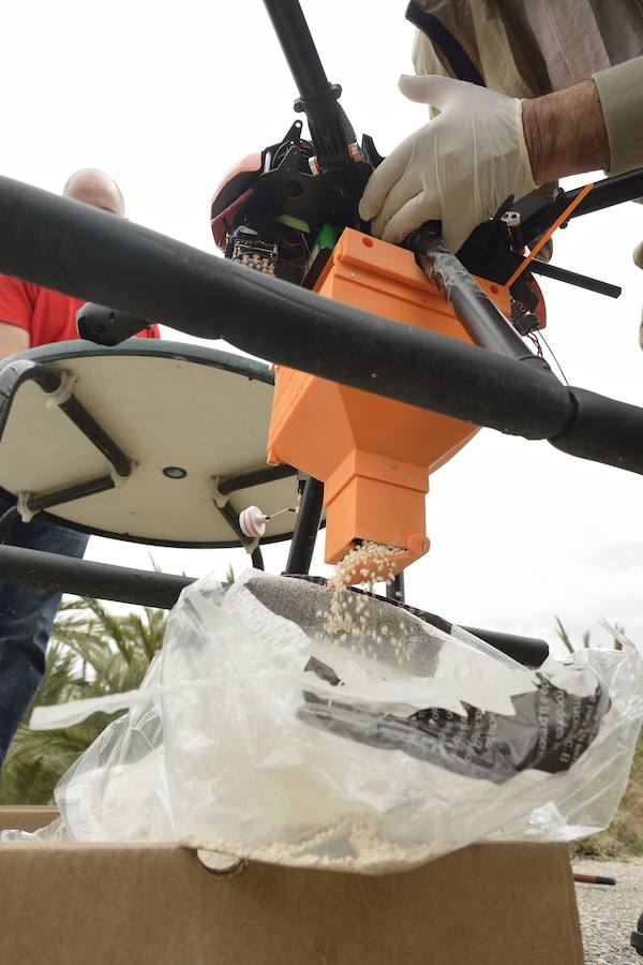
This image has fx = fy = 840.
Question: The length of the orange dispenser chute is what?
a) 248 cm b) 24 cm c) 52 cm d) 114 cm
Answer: b

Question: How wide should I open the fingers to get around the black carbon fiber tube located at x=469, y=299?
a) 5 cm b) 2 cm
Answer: b

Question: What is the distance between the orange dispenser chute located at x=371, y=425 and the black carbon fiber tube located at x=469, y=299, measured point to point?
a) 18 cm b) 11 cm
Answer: b

